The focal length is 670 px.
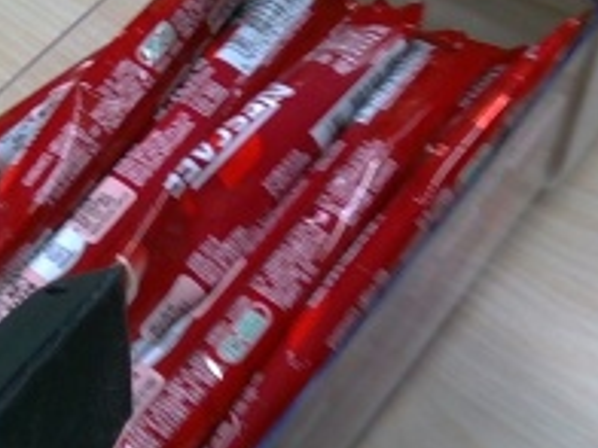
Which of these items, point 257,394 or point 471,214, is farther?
point 471,214

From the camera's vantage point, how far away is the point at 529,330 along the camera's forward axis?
0.649 ft

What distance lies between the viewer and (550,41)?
154 millimetres

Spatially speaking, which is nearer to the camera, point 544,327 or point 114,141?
point 114,141

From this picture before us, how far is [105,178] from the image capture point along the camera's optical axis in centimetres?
17.1

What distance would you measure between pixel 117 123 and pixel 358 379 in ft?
0.290

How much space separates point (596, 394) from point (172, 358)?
12.4cm

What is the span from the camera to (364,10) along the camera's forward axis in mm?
185

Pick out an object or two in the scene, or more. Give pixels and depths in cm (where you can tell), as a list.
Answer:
- red sachets (208, 181): 14.9 cm
- clear drawer (407, 303)

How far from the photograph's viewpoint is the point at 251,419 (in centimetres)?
12.4

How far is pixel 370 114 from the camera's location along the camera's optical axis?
158 mm

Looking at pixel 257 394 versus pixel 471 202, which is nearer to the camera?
pixel 257 394

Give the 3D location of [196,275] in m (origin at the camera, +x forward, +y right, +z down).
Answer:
(0.146, -0.022, 0.012)

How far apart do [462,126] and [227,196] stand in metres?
0.055

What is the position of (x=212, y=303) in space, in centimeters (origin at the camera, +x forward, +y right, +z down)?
(13.6, -1.8, 1.6)

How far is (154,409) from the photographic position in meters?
0.126

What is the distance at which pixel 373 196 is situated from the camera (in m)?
0.148

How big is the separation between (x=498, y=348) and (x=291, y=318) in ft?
0.289
